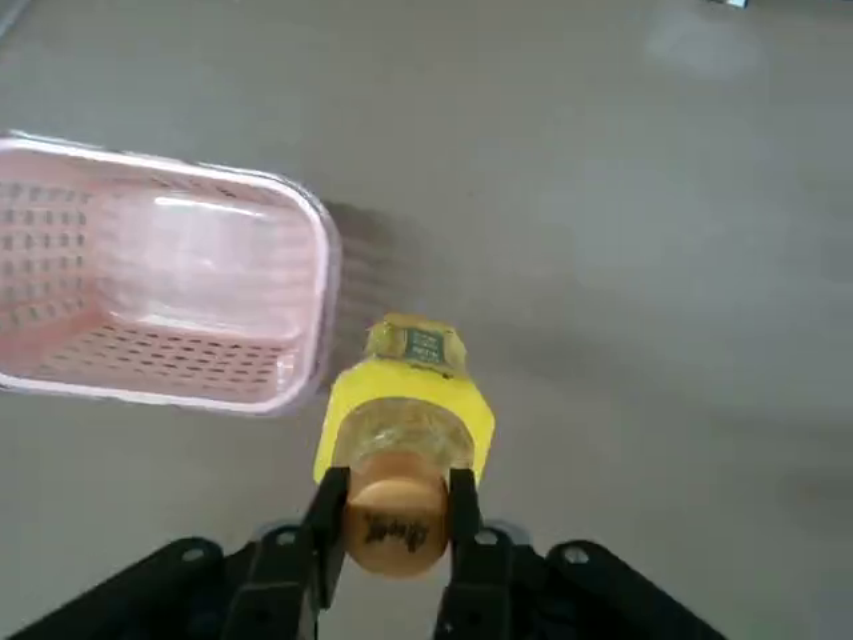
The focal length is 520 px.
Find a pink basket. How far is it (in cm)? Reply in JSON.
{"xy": [164, 280], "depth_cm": 56.5}
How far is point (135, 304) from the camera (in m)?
0.567
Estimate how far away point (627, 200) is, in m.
0.614
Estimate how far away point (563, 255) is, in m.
0.618
